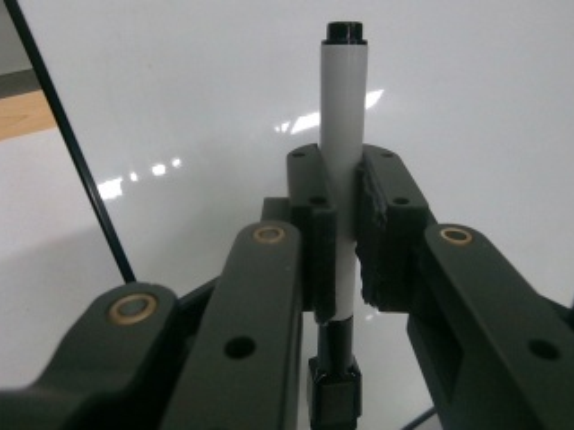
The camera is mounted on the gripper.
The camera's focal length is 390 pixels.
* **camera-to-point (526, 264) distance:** 17.2 cm
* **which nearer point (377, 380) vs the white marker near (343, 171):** the white marker near (343, 171)
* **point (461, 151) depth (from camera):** 16.5 cm
